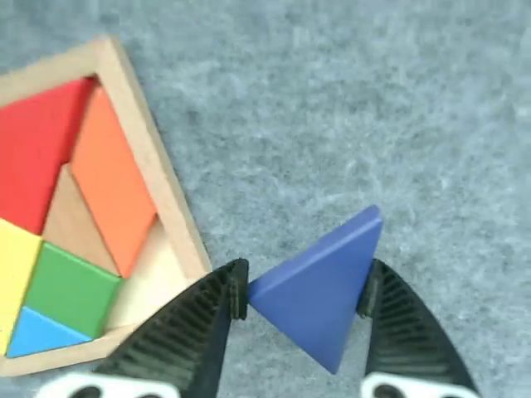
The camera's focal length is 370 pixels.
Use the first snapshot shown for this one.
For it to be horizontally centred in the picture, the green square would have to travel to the right.
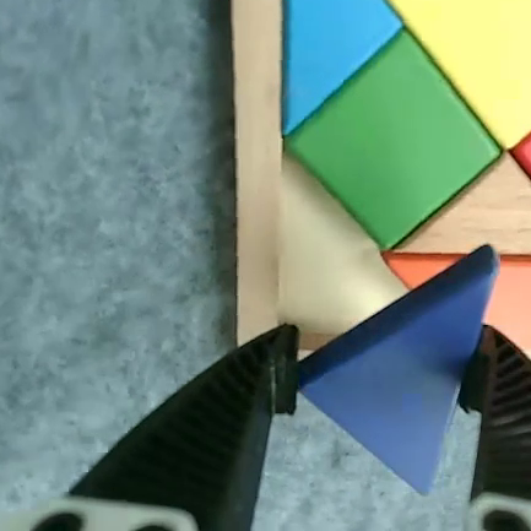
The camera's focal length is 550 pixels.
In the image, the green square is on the right.
